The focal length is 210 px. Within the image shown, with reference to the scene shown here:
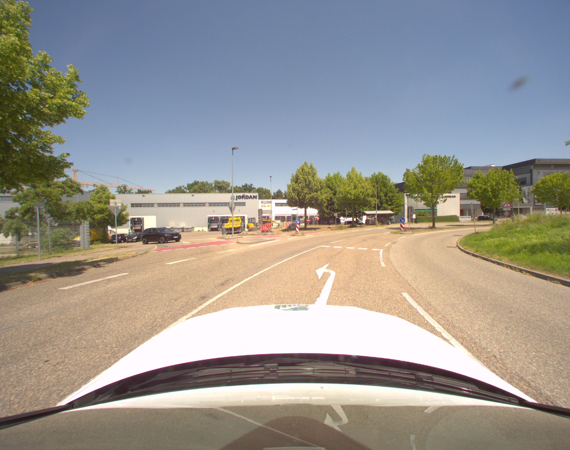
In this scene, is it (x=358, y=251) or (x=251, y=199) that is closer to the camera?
(x=358, y=251)

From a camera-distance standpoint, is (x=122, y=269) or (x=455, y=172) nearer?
(x=122, y=269)

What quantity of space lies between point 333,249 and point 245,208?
54.9 meters

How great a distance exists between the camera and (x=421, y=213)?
47091mm

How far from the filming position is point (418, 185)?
91.7ft

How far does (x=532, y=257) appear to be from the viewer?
7.05m

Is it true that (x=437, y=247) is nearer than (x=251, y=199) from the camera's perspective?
Yes

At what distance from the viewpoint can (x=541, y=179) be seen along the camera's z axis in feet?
121

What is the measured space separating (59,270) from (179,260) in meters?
3.42

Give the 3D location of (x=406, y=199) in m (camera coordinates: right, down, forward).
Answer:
(27.48, -5.61, 49.91)

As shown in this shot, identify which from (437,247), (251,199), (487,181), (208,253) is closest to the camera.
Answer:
(208,253)

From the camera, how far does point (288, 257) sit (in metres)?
9.49

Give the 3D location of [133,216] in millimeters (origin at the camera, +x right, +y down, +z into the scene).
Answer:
(-45041, -1957, 61662)

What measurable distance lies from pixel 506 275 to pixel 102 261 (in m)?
13.5

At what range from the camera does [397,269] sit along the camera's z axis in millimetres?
7121

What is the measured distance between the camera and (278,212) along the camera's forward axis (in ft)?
231

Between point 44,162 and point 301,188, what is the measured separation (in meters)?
26.0

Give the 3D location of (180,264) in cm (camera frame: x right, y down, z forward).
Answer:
(-405, 150, 796)

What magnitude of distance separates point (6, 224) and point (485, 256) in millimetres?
33863

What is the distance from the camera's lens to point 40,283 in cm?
551

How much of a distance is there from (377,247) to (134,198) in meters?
70.6

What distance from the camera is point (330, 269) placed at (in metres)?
7.10

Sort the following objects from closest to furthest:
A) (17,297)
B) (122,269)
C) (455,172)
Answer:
(17,297), (122,269), (455,172)
